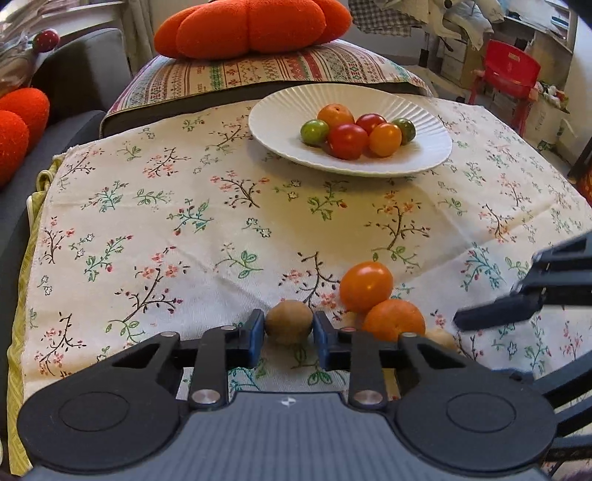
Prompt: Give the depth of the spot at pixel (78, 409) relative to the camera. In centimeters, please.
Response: about 4.2 cm

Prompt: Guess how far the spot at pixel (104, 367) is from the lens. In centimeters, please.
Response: about 6.2 cm

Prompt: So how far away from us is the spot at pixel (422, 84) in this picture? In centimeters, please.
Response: about 37.9 cm

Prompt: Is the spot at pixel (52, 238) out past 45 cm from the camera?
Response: no

